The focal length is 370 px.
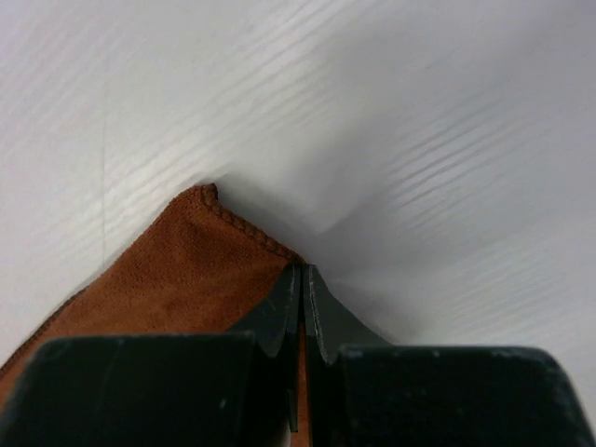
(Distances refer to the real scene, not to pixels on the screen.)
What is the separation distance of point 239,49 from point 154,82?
0.108 ft

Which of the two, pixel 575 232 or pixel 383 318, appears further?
pixel 383 318

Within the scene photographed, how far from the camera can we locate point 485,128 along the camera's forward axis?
0.394 ft

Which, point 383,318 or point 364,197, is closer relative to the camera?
point 364,197

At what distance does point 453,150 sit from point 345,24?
54 millimetres

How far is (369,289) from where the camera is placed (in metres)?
0.15

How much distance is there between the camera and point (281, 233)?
14.5cm

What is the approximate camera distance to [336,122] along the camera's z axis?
125 mm

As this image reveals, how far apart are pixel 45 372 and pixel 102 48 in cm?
12.7

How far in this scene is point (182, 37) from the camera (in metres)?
0.12

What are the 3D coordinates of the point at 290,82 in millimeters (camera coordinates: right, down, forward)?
(-5, -49, 121)

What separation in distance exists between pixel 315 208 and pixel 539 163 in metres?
0.08

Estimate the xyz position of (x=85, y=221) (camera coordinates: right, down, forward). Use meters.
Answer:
(-0.093, -0.003, 0.154)

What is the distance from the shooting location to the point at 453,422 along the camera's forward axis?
0.096 feet

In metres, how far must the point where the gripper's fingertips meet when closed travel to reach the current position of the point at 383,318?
0.04

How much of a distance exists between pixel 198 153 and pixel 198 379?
11.6 cm

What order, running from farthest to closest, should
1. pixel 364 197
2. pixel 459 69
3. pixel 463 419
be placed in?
pixel 364 197 → pixel 459 69 → pixel 463 419

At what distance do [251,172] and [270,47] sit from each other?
0.04 metres

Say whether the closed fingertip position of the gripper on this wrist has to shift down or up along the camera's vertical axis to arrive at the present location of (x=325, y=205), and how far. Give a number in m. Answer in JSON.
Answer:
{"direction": "up", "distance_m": 0.027}

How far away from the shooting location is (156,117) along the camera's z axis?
0.432ft

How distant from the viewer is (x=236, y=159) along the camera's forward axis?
5.30 inches

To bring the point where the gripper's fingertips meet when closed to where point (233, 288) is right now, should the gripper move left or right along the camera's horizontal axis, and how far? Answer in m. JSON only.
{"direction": "left", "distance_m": 0.028}

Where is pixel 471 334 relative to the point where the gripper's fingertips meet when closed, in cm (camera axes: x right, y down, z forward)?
(7.2, 2.7, 0.5)

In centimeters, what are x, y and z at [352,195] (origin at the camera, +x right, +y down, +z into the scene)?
(1.7, -1.3, 13.5)

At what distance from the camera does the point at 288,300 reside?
0.10 metres

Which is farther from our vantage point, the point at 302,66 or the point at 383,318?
the point at 383,318

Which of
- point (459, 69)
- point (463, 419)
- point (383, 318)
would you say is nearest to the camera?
point (463, 419)
